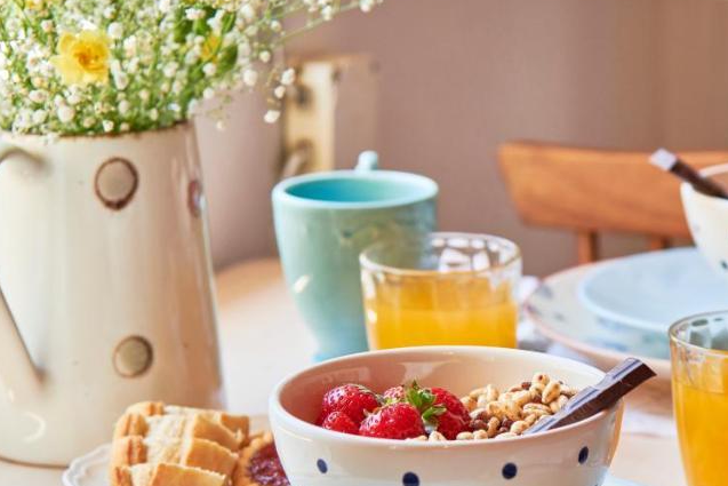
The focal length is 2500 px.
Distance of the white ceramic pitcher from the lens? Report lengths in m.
Approximately 1.26 m
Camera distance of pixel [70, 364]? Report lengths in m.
Approximately 1.27 m
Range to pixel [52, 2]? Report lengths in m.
Approximately 1.23 m
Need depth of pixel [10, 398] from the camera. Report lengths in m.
Approximately 1.28 m
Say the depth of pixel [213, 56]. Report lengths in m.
Approximately 1.28 m
